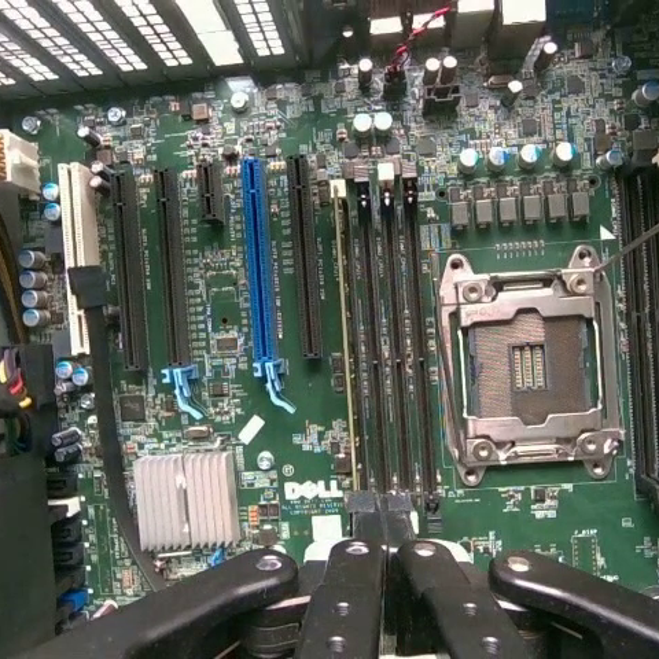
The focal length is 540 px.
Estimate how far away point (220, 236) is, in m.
0.249
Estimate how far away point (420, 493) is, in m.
0.241
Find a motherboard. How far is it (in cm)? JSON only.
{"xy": [367, 291], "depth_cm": 24.1}
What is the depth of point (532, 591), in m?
0.095
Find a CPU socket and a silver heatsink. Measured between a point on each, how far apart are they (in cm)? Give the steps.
CPU socket: at (529, 337), depth ≈ 23.7 cm
Silver heatsink: at (187, 493), depth ≈ 24.1 cm
Difference in the image plane ≈ 16.7 cm
Depth difference = 24.1 - 23.7 = 0.4 cm
Straight-line distance = √(difference in the image plane² + depth difference²) = √(16.7² + 0.4²) = 16.7 cm
